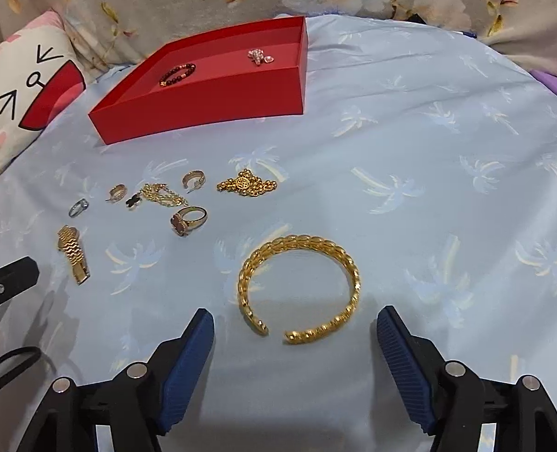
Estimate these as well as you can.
the depth at the point at (x=341, y=172), in inches? Tell me briefly. 7.5 inches.
Quick one: how much further out is the point at (x=240, y=22) than the point at (x=235, y=71), in inches? Tell me briefly. Around 4.9 inches deeper.
Give me the direct distance from the point at (x=298, y=445) to the point at (x=526, y=280). Measure in inches. Answer in a sentence. That's roughly 5.8 inches.
